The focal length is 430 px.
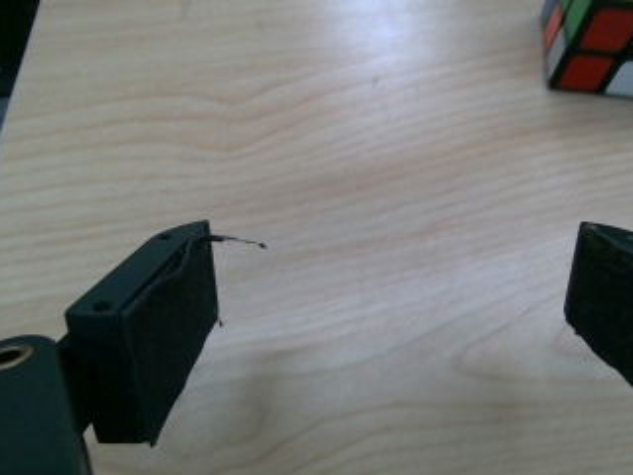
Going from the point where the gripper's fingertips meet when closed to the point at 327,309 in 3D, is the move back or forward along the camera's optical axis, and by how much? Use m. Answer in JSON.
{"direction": "forward", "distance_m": 0.019}

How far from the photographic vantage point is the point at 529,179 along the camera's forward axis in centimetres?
14.6

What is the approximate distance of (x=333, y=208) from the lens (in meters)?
0.147

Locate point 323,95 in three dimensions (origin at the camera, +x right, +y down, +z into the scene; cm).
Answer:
(0.3, -5.8, 17.6)

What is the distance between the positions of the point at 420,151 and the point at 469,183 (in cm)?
2.2

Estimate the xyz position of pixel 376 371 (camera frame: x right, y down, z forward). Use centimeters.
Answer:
(1.7, 3.7, 11.9)

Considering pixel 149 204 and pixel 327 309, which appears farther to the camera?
pixel 149 204

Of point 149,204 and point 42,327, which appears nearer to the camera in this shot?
point 42,327

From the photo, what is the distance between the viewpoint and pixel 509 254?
133 mm

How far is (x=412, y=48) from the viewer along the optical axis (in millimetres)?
187

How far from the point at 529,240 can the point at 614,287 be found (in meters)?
0.059

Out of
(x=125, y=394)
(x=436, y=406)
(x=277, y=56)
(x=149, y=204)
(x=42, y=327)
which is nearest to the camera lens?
(x=125, y=394)

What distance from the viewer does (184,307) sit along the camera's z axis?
8.0 centimetres

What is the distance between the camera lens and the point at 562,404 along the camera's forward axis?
109mm

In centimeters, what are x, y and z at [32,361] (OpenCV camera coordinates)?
(-3.7, 1.6, 5.8)

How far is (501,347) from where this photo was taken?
118 mm

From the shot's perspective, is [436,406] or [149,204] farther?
[149,204]

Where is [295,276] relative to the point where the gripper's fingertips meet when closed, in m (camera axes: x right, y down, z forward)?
(-0.024, 0.010, 0.025)

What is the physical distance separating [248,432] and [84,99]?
0.501 feet

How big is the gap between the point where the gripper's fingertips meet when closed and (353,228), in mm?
33

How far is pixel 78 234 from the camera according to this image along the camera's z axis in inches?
5.94

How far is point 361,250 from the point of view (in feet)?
0.454

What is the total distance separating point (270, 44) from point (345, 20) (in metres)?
0.038

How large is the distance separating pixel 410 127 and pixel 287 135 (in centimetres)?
4.7

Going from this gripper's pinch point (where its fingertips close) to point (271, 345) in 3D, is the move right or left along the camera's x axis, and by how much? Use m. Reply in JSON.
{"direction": "left", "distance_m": 0.031}

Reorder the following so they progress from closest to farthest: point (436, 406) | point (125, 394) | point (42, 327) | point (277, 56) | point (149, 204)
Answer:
point (125, 394)
point (436, 406)
point (42, 327)
point (149, 204)
point (277, 56)

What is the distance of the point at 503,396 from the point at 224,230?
0.099 meters
